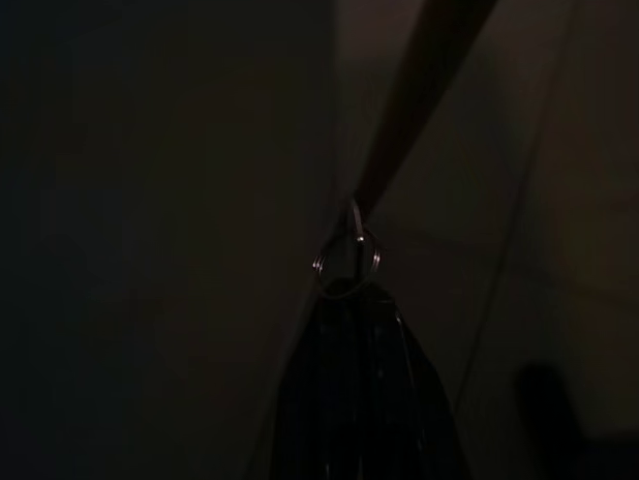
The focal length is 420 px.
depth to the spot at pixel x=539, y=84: 743 mm
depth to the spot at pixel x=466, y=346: 626 mm
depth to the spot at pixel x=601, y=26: 753 mm
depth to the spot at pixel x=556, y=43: 754 mm
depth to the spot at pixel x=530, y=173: 713 mm
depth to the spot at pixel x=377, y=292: 96 mm
